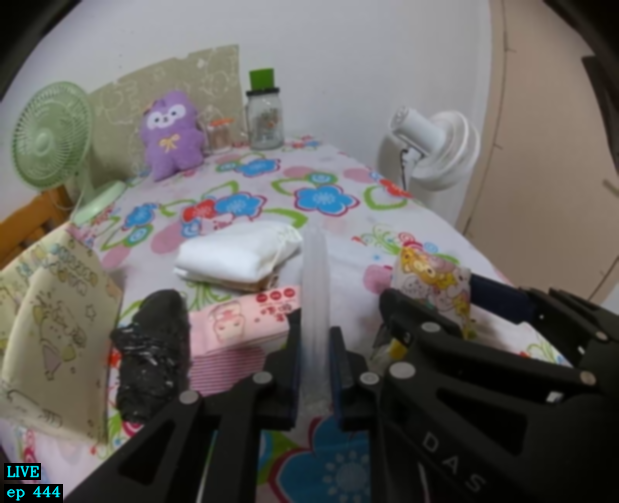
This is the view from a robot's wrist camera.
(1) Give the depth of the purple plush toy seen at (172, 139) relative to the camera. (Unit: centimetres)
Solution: In this image, the depth of the purple plush toy seen at (172, 139) is roughly 37.2 centimeters.
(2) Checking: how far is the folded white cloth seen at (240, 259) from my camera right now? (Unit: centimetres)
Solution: In camera coordinates, the folded white cloth seen at (240, 259) has a depth of 14.8 centimeters.
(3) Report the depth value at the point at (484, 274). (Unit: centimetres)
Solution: The range from the camera to the point at (484, 274) is 19.8 centimeters.
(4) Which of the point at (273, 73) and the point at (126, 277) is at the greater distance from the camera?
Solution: Between the point at (126, 277) and the point at (273, 73), the one that lies farther from the camera is the point at (273, 73).
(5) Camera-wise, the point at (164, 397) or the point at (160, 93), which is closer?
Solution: Weighing the point at (164, 397) against the point at (160, 93) for camera distance, the nearer is the point at (164, 397).
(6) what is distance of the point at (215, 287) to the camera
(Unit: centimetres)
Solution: In camera coordinates, the point at (215, 287) has a depth of 19.5 centimeters.
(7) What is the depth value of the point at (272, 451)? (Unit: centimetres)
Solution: The z-distance from the camera to the point at (272, 451) is 10.7 centimeters.
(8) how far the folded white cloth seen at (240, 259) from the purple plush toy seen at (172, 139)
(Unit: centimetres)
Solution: Taking depth into account, the folded white cloth seen at (240, 259) and the purple plush toy seen at (172, 139) are 41.8 centimeters apart.
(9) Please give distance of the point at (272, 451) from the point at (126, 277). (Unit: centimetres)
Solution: As the crow flies, the point at (272, 451) to the point at (126, 277) is 22.8 centimeters.
